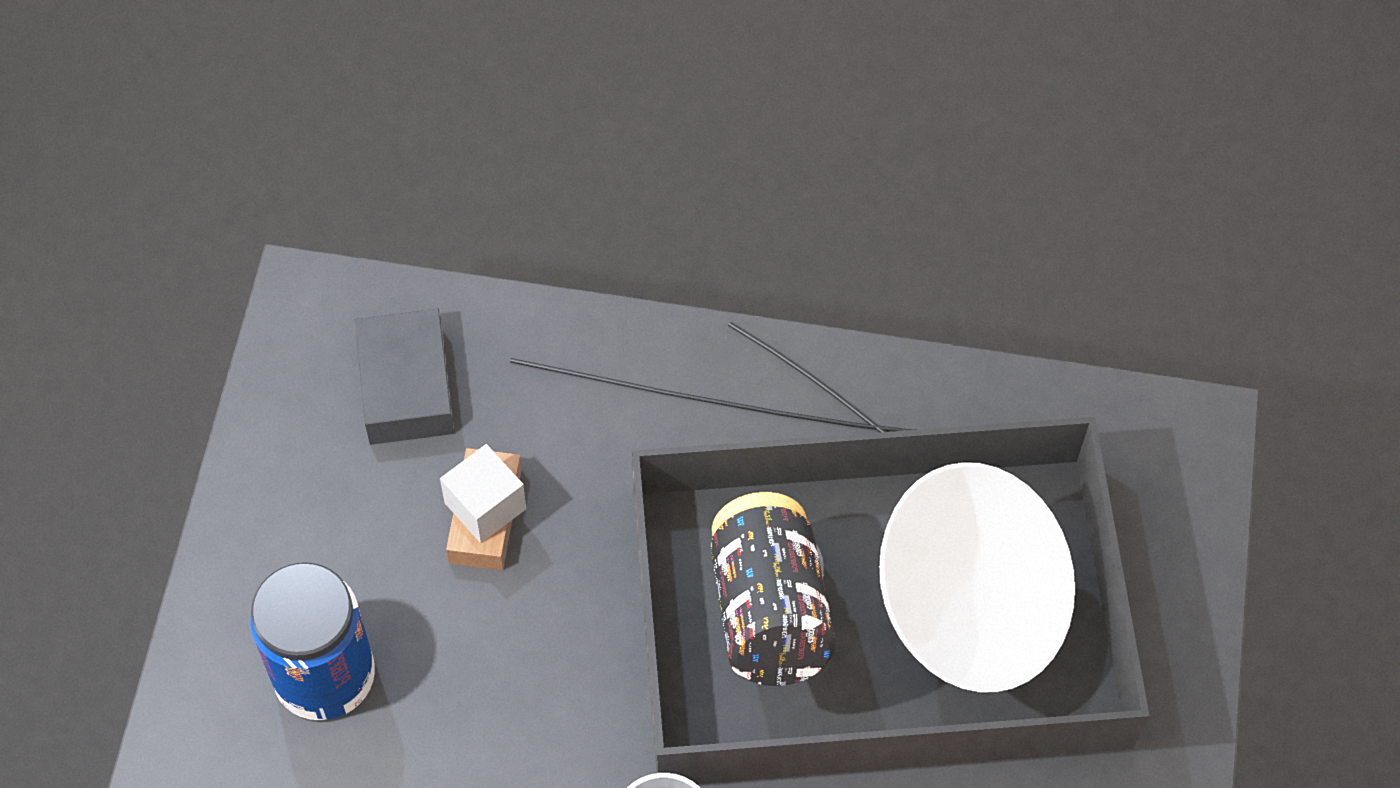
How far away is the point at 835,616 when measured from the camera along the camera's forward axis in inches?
78.37

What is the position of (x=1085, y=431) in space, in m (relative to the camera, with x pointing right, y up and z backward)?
(0.317, -0.031, -2.008)

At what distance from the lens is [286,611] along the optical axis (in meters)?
1.84

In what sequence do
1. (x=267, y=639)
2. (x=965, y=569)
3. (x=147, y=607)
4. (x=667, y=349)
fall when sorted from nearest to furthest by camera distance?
1. (x=267, y=639)
2. (x=965, y=569)
3. (x=667, y=349)
4. (x=147, y=607)

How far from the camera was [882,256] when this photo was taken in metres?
2.97

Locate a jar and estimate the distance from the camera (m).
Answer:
[771, 590], 1.845 m

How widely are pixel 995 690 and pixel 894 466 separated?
234mm

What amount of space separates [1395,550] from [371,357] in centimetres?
132.1

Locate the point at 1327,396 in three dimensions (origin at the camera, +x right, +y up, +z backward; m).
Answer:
(0.743, -0.003, -2.888)

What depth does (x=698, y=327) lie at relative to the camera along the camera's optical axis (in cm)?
211.9

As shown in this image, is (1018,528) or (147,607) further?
(147,607)

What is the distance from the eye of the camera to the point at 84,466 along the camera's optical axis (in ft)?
9.28

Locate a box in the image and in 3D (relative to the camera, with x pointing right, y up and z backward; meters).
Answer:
[404, 376], at (-0.248, 0.015, -2.049)

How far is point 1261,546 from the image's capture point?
2797 millimetres

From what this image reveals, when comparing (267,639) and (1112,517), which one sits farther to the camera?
(1112,517)

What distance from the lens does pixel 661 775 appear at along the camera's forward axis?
1.84 m

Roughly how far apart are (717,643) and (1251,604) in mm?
995

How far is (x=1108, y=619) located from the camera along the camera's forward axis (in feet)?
6.48

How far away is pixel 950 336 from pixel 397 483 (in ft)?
3.43
